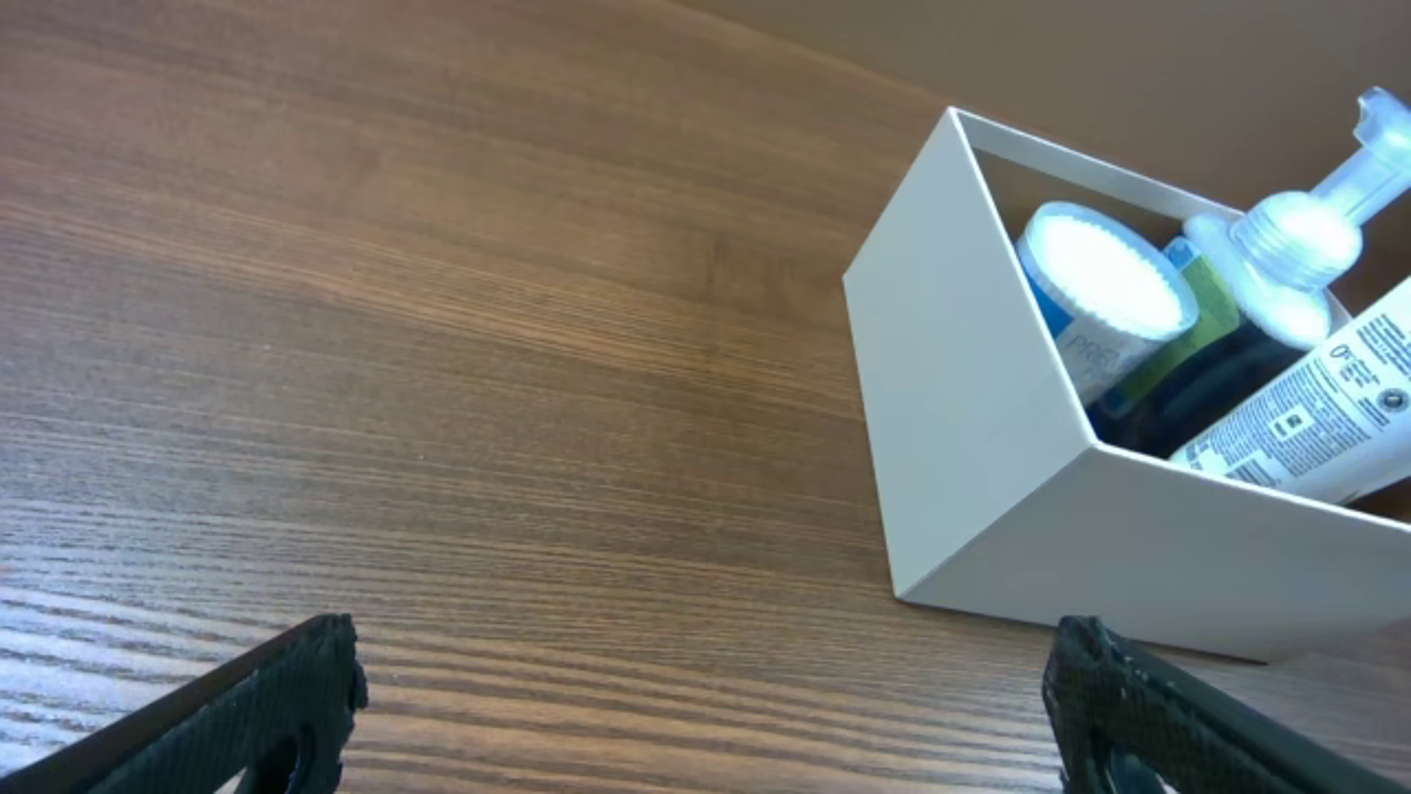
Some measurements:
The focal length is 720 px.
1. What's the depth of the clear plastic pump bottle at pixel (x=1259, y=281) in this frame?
11.6 in.
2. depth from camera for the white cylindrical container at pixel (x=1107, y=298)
11.5 in.
